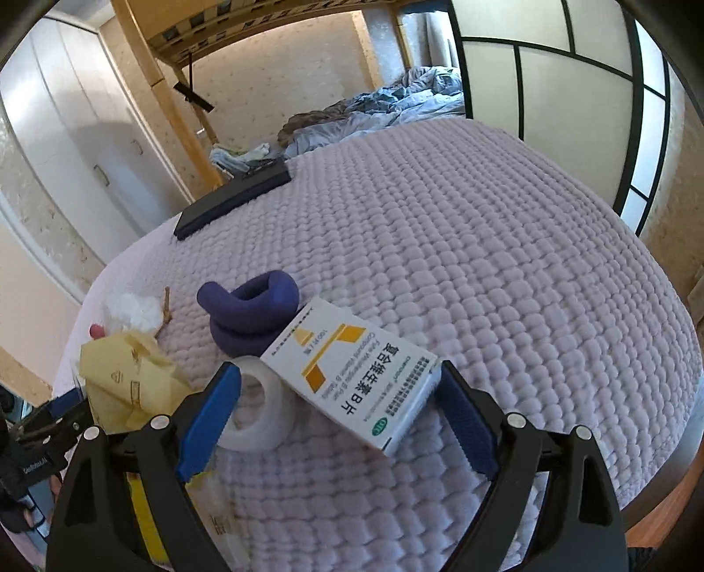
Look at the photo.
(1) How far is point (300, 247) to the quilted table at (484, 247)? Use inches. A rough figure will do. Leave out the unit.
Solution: 5
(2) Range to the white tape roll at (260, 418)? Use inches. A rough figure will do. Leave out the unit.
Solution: 5
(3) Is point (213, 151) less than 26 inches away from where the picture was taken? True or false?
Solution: False
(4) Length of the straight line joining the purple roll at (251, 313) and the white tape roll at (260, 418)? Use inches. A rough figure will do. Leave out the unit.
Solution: 2
